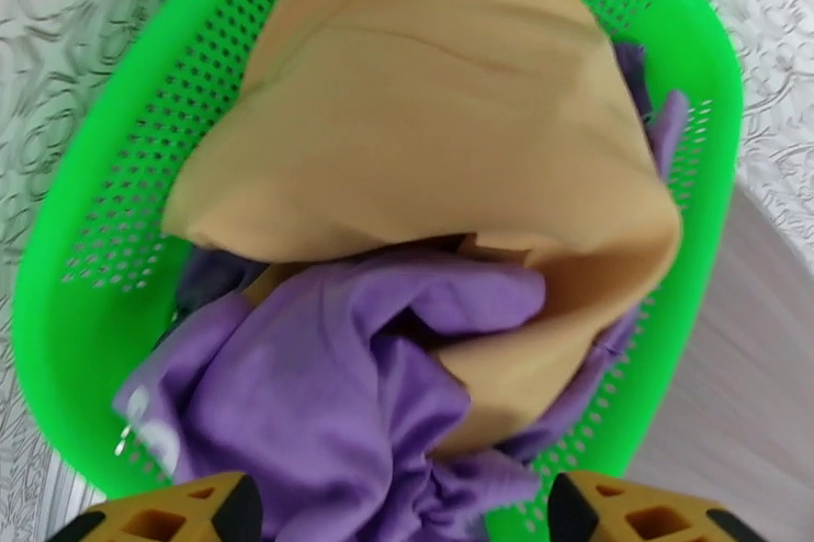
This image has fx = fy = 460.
Query: On which side of the crumpled purple T-shirt @ column 342, row 398 does the gripper appear in the picture, right or left?
Result: Right.
Query: Horizontal direction for moving the crumpled purple T-shirt @ column 342, row 398 to the basket @ column 68, row 289? (left/right)
Result: Left.
Query: Which sideways direction is away from the mustard-tan garment @ column 430, row 124 for the gripper, left or right?
Result: Left.
Query: The basket @ column 68, row 289 is the goal: which vertical direction on screen gets the crumpled purple T-shirt @ column 342, row 398 there?
Result: Up.
Query: In the image, to move the basket @ column 68, row 289 to the mustard-tan garment @ column 430, row 124, is the direction down or up?
Result: Up.
